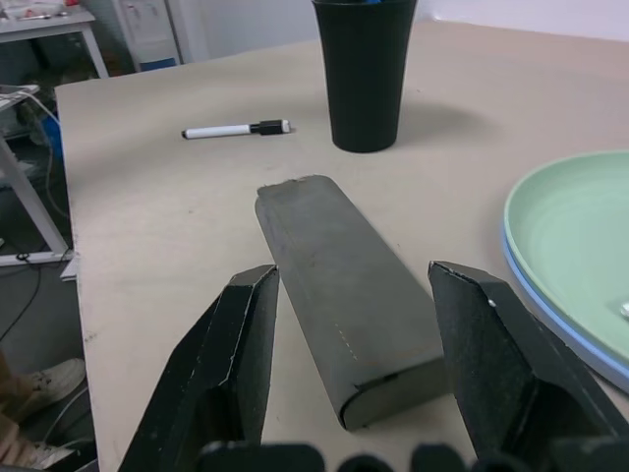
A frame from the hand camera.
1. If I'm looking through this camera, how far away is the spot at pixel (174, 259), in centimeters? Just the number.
25.1
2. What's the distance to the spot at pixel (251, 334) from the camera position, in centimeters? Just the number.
7.1
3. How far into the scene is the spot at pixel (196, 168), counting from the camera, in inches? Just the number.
13.7
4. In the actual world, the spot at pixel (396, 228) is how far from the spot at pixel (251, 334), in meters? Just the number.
0.194
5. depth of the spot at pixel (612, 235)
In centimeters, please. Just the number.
21.9
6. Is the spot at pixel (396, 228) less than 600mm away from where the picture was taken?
Yes
